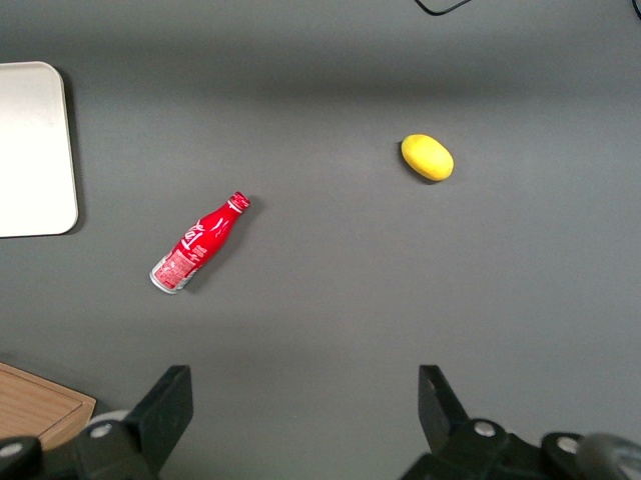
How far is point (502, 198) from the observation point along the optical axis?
58.6 centimetres

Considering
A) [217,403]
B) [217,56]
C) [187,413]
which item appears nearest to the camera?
[187,413]

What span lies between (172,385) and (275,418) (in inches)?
22.08

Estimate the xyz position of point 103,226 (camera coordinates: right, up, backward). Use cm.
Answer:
(-32.7, 1.5, -58.5)

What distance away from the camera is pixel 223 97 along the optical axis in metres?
0.57

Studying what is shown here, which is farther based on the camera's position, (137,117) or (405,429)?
(405,429)

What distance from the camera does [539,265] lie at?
0.60 meters

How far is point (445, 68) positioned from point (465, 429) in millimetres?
563

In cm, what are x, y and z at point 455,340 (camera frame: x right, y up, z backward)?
(19.9, -16.0, -61.6)

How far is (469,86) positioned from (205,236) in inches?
16.82

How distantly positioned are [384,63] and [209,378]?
539 mm

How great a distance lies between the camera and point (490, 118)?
0.57 meters

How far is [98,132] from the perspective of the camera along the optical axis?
0.57 meters

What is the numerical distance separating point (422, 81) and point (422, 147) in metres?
0.10

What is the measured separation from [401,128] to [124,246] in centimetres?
44.1

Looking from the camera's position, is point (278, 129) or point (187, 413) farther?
point (278, 129)

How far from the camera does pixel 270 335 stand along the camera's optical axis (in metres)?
0.61

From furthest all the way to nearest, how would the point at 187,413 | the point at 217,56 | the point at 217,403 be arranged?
the point at 217,403
the point at 217,56
the point at 187,413

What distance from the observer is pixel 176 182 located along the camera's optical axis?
57.9cm

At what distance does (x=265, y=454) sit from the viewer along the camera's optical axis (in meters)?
0.64

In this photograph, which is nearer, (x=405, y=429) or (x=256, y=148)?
(x=256, y=148)

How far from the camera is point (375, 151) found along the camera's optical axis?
1.897 ft

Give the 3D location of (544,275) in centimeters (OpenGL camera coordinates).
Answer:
(32.8, -5.8, -60.3)
